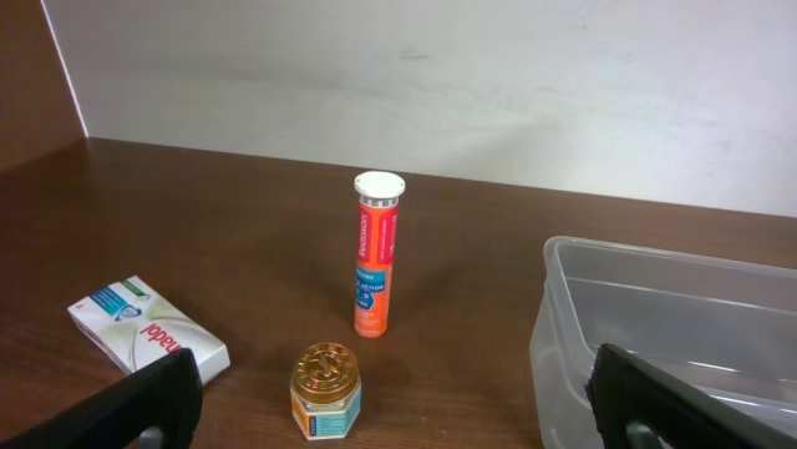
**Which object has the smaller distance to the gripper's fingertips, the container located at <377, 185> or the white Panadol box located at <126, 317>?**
The container.

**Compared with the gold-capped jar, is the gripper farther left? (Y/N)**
N.

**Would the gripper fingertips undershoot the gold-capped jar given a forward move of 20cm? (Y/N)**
N.

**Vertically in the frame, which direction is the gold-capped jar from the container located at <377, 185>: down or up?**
Down.

